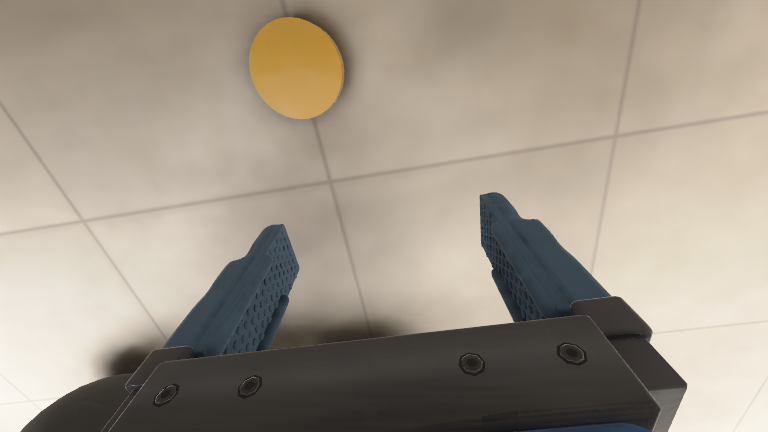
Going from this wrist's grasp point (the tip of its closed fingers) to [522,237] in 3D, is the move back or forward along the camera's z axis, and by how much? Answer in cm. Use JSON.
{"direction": "back", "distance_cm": 4.8}

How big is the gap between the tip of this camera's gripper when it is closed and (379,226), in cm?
23.1

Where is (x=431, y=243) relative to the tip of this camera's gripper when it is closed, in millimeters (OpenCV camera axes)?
(62, 27, 242)

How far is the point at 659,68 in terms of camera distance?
301 mm

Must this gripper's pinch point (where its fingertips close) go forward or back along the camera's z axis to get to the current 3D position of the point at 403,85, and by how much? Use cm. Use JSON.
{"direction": "forward", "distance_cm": 15.6}

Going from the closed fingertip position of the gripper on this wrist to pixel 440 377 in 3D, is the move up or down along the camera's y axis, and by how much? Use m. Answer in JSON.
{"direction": "down", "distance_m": 0.020}

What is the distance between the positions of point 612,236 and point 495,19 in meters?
0.300

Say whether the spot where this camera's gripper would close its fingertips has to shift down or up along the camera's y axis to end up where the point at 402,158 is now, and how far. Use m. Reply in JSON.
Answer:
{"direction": "up", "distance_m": 0.074}

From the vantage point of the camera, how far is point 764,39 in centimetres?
28.9

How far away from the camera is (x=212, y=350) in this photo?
3.39 inches

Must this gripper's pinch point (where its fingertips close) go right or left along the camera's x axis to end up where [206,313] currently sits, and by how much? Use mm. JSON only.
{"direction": "left", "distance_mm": 56}

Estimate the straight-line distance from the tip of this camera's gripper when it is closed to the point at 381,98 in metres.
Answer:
0.207

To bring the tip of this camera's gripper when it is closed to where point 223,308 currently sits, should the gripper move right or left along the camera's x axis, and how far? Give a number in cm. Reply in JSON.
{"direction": "left", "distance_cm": 5.2}

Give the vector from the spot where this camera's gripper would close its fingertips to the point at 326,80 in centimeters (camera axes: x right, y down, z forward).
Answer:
(-5.4, -13.7, 13.6)

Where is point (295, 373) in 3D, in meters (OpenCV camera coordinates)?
(-0.018, 0.031, 0.061)

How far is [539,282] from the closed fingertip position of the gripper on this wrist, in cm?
8.1

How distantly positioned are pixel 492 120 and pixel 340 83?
16.2 cm

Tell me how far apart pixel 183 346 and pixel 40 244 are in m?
0.504

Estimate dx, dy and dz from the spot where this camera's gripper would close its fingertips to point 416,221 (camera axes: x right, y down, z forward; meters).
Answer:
(0.041, -0.002, 0.228)

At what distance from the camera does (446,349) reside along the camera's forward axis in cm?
6.0
